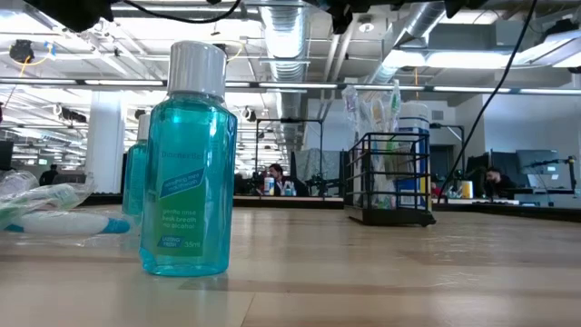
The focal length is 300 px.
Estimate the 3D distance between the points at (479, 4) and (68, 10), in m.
0.509
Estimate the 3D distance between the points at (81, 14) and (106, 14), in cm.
4.1
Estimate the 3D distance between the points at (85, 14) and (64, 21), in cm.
2.5
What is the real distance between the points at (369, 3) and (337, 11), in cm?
3.9
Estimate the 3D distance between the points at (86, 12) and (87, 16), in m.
0.006
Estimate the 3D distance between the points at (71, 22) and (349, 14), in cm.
35.4
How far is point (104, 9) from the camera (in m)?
0.348
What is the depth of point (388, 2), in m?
0.351
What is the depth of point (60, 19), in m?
0.361
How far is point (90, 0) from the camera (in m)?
0.331
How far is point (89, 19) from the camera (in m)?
0.375
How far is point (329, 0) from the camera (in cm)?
35.4
